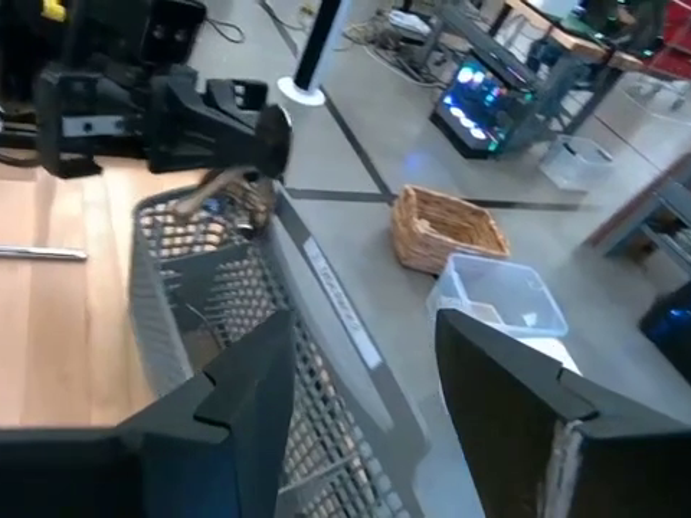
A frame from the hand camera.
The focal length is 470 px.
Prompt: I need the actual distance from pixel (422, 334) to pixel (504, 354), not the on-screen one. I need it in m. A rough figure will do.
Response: 1.8

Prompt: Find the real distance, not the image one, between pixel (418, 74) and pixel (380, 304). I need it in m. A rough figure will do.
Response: 2.5

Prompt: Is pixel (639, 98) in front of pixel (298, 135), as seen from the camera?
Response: No

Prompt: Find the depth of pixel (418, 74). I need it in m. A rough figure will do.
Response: 3.7

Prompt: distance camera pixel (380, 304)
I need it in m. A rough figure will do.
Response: 1.8

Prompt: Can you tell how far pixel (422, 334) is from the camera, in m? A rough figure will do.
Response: 1.8

